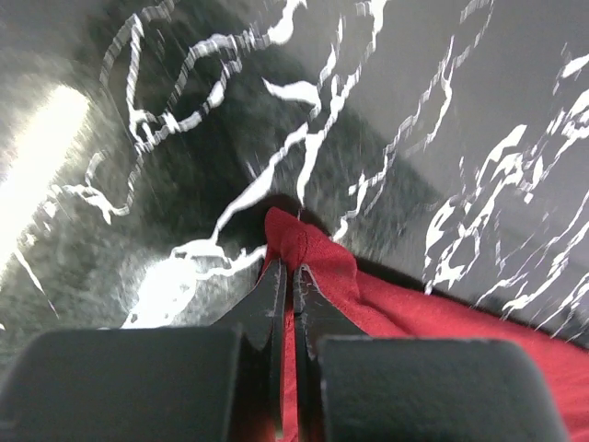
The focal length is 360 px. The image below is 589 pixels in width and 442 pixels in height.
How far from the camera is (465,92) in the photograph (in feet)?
0.54

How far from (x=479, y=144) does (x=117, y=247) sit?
0.575 ft

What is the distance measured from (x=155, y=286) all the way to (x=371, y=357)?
136 mm

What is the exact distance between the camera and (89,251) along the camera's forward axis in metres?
0.14

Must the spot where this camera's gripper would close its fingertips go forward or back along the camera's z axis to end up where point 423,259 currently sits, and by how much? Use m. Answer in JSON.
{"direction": "forward", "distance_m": 0.052}

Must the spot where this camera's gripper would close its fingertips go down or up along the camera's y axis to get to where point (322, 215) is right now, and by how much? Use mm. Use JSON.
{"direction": "up", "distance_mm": 24}

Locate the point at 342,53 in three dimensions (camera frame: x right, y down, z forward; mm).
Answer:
(18, -66, 138)

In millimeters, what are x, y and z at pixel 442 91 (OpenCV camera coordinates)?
(66, -60, 161)

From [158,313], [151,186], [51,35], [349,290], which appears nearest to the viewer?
[51,35]

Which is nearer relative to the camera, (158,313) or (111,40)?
(111,40)

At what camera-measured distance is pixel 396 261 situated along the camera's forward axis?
194 millimetres

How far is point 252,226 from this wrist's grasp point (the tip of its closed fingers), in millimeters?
26

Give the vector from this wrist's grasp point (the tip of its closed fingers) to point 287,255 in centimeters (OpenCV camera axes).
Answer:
(-0.2, -0.6, 0.5)

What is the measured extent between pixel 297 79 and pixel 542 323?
0.898 ft

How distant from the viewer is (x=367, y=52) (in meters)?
0.14

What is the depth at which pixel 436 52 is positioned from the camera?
0.15 m

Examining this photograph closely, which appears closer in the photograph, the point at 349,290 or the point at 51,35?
the point at 51,35

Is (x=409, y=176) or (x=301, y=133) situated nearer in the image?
(x=301, y=133)

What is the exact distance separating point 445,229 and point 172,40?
160mm

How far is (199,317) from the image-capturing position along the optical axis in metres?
0.17

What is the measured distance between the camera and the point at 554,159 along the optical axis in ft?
0.67

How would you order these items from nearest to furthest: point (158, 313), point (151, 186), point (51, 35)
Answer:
point (51, 35), point (151, 186), point (158, 313)

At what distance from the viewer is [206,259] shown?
154 millimetres

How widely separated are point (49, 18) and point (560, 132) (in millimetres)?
239

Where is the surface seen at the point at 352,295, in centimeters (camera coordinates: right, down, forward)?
(2.9, 3.6, 18.4)

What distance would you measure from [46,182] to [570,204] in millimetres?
282

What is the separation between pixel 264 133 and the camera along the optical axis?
14.0 cm
